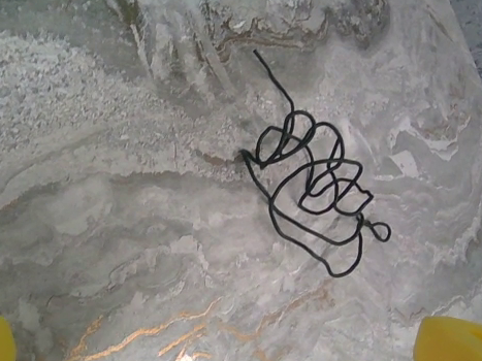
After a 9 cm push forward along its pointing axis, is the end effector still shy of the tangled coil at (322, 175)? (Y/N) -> Y
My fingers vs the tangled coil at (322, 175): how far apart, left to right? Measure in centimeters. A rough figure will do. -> right 6 cm
